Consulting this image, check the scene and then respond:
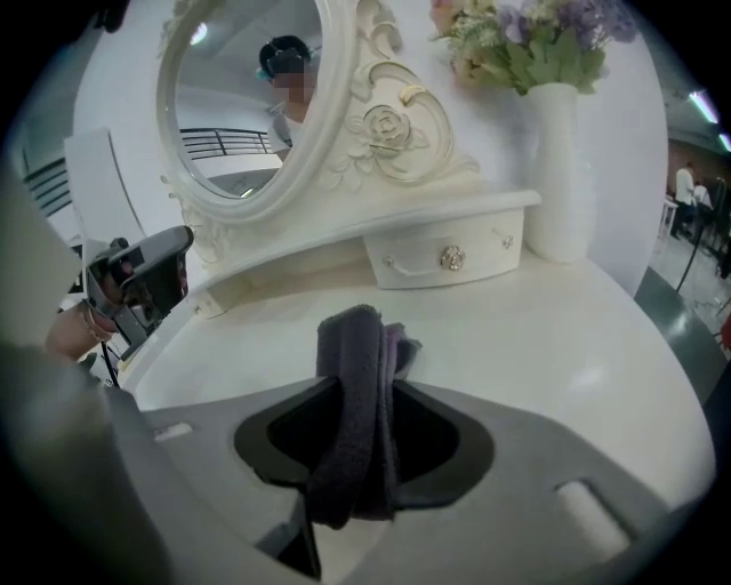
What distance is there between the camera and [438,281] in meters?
0.18

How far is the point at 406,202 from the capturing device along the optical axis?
0.24 meters

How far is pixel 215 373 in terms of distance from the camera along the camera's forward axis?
0.625 feet

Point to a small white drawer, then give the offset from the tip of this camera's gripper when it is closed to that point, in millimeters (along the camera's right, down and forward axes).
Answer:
[446,258], offset (84, -88, 52)

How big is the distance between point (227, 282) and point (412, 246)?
440 millimetres

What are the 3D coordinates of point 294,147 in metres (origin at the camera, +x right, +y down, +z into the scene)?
(-0.113, -0.225, 0.206)

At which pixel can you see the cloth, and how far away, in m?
[353,343], 0.111 m

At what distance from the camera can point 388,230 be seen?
0.535ft

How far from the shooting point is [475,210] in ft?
0.40

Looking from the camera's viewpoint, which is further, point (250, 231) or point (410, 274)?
point (250, 231)

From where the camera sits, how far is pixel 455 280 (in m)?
0.18

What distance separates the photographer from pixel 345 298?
0.23m

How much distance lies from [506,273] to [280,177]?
0.36 m

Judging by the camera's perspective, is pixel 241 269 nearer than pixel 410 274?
No

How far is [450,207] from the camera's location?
0.412 ft

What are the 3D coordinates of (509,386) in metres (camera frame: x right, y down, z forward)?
(0.097, 0.063, 0.089)

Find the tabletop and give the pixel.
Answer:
[560,355]

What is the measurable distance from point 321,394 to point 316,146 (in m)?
0.30

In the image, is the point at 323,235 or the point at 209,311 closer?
the point at 323,235

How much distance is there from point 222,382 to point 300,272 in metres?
0.26
